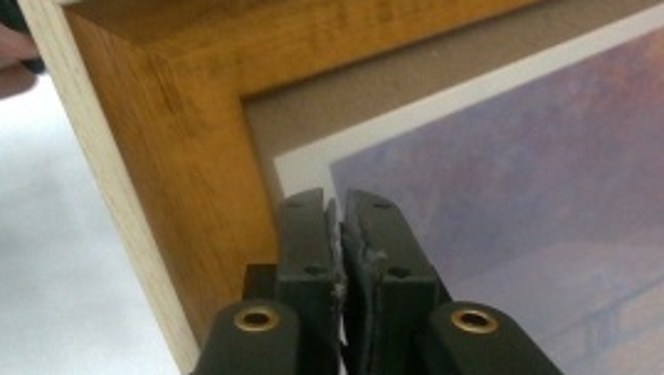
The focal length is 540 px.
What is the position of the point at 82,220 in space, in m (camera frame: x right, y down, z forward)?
(-0.136, 0.018, 0.281)

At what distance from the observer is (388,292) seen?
0.069 meters

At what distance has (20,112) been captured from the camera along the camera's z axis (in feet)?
1.124

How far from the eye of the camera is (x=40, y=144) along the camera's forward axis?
321 mm

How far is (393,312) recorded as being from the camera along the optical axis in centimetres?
7.0

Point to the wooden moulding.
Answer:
(178, 149)

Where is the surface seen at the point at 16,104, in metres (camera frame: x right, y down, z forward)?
(-0.215, -0.057, 0.348)

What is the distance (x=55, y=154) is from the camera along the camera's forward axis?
0.316 m

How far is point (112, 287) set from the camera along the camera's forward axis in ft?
0.830

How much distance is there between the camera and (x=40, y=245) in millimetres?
269

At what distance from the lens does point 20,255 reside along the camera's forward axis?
26.5 centimetres
